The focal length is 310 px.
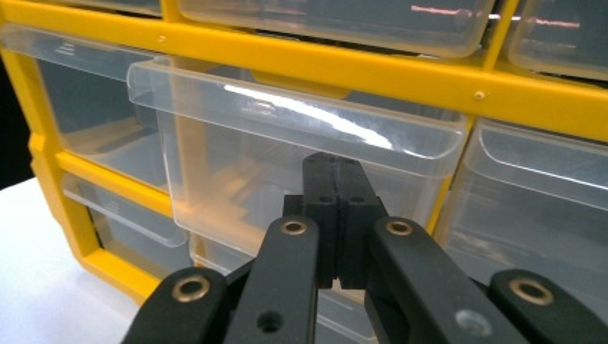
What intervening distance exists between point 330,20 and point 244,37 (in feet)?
0.11

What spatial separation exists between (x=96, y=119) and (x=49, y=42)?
4.6 centimetres

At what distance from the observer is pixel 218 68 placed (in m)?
0.13

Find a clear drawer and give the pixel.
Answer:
(287, 152)

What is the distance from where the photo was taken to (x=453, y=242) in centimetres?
10.4

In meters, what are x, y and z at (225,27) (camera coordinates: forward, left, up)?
(0.127, 0.032, 0.059)

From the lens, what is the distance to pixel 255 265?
0.06 m

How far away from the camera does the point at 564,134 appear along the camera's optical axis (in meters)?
0.09

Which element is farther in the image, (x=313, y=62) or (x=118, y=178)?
(x=118, y=178)

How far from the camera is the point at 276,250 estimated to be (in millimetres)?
67

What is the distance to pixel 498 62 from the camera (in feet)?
0.29

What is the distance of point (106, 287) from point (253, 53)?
25.5 cm

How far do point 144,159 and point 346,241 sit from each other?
0.15m

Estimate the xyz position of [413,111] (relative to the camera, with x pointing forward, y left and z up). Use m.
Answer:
(0.084, -0.030, 0.016)

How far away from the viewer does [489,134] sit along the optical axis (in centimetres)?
8.8

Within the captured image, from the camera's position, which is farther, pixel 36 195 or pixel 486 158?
pixel 36 195

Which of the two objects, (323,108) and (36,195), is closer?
(323,108)

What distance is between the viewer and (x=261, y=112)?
94mm
